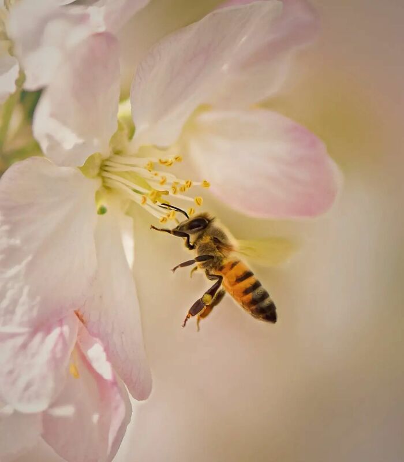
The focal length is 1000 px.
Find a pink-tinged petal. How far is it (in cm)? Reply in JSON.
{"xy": [116, 308], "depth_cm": 9.3}
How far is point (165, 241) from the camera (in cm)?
10.7
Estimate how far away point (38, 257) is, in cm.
8.5
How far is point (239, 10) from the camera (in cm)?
9.1
